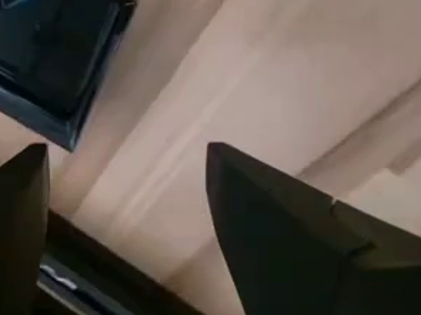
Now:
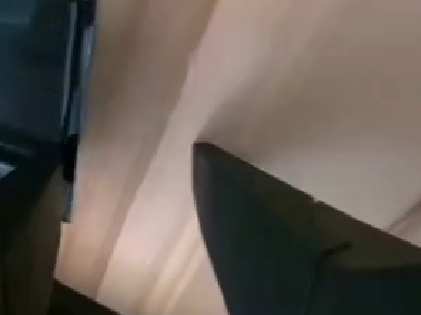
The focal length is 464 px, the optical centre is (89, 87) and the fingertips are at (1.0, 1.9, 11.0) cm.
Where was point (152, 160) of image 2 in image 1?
[143, 116]
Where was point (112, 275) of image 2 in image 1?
[92, 198]
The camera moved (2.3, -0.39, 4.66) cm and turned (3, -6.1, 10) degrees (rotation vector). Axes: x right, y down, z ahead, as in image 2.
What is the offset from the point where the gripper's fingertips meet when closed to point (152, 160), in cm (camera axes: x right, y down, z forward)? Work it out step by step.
In image 1: (143, 116)
Lens distortion: small
With the camera's turn undone = (143, 116) rotated by (-3, 6.1, -10) degrees = (200, 127)
Shift in x = 200 − 152 = 48 px
Pixels from centre = 200 − 89 = 111 px
Depth = (focal length × move right − pixels from centre × move ahead) / shift = (464 × 2.3 − 111 × 4.66) / 48 = (1067.2 − 517.26) / 48 = 549.94 / 48 = 11.5 cm
Right of the camera = (x − centre x) × depth / focal length = (152 − 89) × 11.5 / 464 = 1.6 cm
Down from the camera = (y − centre y) × depth / focal length = (160 − 87) × 11.5 / 464 = 1.8 cm
From the fingertips = (right, down, depth) − fingertips = (1.6, 1.8, 11.5) − (1.0, 1.9, 11.0) = (0.6, -0.1, 0.5) cm
Would closing now pinch that exact spot? maybe
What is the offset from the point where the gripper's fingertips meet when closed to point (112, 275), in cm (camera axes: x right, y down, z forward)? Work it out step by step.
In image 1: (92, 198)
Lens distortion: small
With the camera's turn undone = (92, 198) rotated by (-3, 6.1, -10) degrees = (164, 218)
Shift in y = 218 − 275 = -57 px
Pixels from centre = 218 − 87 = 131 px
Depth = (focal length × move down − pixels from centre × move ahead) / shift = (464 × (-0.39) − 131 × 4.66) / (-57) = (-180.96 − 610.46) / (-57) = -791.42 / (-57) = 13.9 cm
Right of the camera = (x − centre x) × depth / focal length = (112 − 89) × 13.9 / 464 = 0.7 cm
Down from the camera = (y − centre y) × depth / focal length = (275 − 87) × 13.9 / 464 = 5.6 cm
From the fingertips = (right, down, depth) − fingertips = (0.7, 5.6, 13.9) − (1.0, 1.9, 11.0) = (-0.3, 3.7, 2.9) cm
Would closing now pinch that exact spot? no
